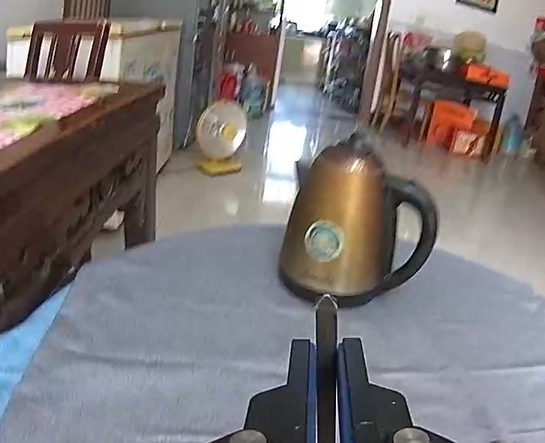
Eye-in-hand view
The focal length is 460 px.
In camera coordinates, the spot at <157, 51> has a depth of 211.5 centimeters.
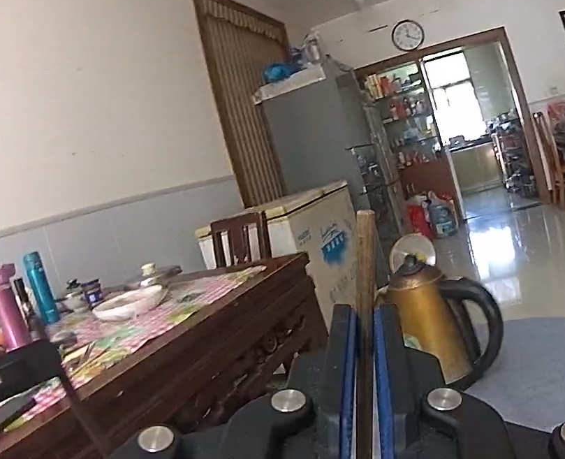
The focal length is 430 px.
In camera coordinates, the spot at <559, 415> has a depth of 45.6 centimeters.
